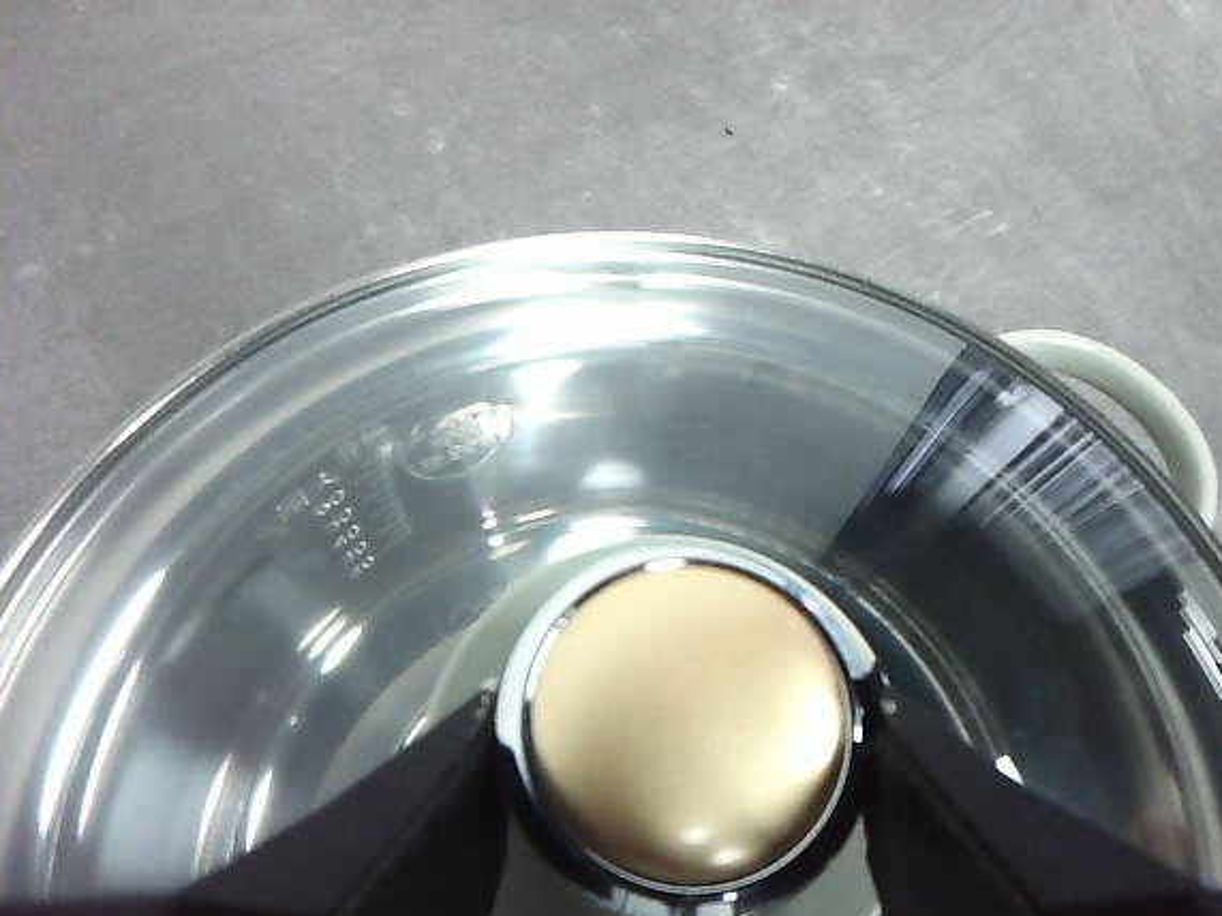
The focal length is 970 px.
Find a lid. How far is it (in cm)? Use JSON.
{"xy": [317, 546], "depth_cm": 20.3}
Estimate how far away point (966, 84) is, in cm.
45.7
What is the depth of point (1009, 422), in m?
0.221
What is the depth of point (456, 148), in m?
0.408
